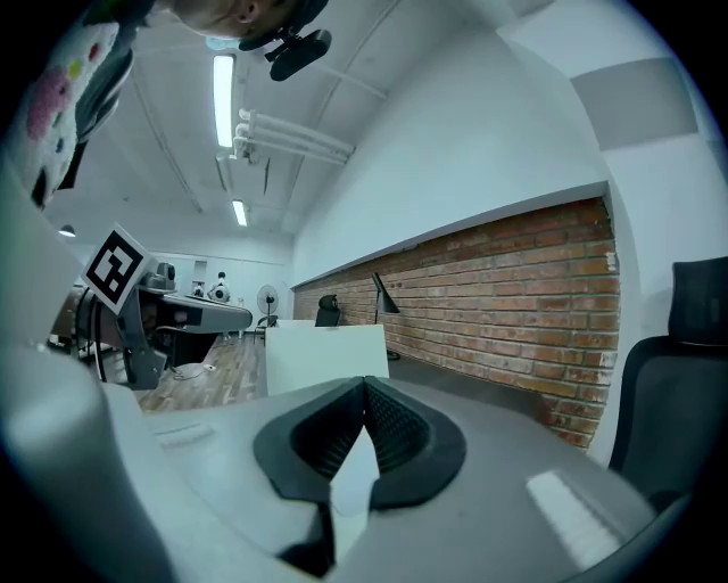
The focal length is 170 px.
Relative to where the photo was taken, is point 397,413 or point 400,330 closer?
point 397,413

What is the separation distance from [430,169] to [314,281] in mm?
2619

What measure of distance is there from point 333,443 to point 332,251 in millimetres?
1963

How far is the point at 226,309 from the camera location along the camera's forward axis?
6.31 inches

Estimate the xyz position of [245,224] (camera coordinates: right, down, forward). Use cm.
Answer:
(-312.3, -172.9, 383.8)

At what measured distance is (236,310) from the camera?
0.554 ft

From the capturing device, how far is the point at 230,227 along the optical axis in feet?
13.447

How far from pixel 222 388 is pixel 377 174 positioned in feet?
9.047

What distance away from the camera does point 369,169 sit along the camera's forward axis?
1350 mm

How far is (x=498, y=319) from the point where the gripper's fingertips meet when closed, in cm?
75.0

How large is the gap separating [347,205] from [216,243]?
4637mm

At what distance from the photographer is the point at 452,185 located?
2.193 ft

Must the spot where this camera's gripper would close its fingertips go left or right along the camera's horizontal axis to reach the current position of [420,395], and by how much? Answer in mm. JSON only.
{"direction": "right", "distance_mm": 38}

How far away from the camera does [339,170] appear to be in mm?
2034

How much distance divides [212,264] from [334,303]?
457.1 cm

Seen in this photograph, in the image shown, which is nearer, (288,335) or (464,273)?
(288,335)

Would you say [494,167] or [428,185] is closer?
[494,167]

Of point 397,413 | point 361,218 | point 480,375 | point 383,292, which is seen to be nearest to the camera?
point 397,413

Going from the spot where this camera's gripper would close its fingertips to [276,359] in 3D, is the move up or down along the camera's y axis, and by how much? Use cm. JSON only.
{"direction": "down", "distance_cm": 8.8}

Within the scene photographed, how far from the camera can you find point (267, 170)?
82.23 inches

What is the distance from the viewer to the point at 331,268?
6.268ft

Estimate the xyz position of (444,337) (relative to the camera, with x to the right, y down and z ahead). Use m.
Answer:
(0.413, 0.242, 0.818)

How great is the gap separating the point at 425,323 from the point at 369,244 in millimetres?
707

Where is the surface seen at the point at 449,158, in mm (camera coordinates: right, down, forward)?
(422, -645, 667)

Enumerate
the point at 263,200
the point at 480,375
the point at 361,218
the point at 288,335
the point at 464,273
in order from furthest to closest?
the point at 263,200 > the point at 361,218 > the point at 464,273 > the point at 480,375 > the point at 288,335

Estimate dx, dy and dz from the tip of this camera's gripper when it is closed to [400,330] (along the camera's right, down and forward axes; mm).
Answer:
(251, 211, 988)

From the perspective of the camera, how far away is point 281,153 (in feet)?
6.613
